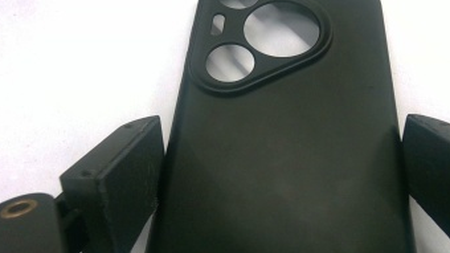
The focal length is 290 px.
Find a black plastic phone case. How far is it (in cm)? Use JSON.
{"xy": [282, 220], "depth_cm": 7.5}
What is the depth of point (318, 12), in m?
0.103
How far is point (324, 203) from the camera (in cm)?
7.7
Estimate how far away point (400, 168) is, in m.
0.082
